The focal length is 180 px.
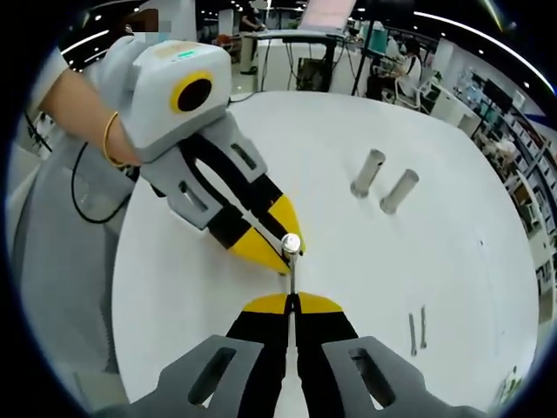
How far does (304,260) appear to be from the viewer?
0.177 metres

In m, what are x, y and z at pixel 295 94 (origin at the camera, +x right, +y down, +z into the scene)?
(0.020, -0.293, 0.392)

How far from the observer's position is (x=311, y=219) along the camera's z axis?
20.2 centimetres

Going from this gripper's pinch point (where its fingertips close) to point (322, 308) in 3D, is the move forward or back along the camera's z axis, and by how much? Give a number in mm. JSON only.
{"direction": "back", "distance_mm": 41}

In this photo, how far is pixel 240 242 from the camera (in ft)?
0.380

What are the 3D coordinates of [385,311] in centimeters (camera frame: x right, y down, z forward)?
(10.0, 10.0, 15.0)

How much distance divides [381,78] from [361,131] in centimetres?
197.5

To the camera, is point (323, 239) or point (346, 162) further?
point (346, 162)

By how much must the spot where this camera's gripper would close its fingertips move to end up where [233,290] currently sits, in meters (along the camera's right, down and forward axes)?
(-0.054, 0.010, 0.030)

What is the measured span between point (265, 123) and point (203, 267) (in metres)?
0.261

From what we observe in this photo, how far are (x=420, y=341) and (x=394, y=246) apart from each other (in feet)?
0.408

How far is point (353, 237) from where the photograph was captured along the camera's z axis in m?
0.194

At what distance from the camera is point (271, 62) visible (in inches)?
53.07

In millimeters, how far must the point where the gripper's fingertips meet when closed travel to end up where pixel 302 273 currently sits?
45

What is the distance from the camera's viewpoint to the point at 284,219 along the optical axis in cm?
13.5

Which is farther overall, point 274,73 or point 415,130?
point 274,73

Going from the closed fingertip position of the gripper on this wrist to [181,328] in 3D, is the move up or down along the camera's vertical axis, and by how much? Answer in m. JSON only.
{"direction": "down", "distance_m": 0.048}

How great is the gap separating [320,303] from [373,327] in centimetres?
10.3

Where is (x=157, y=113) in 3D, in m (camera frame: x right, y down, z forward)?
(-0.067, -0.051, 0.067)

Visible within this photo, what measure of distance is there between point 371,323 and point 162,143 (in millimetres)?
226

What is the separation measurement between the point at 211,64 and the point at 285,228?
0.385 feet

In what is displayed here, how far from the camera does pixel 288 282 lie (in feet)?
0.538

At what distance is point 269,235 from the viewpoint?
0.619ft

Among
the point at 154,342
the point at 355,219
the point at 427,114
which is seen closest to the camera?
the point at 154,342

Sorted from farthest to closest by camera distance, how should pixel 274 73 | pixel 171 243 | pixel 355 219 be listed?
pixel 274 73 → pixel 355 219 → pixel 171 243

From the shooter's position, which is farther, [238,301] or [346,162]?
[346,162]

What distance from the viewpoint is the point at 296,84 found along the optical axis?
1576mm
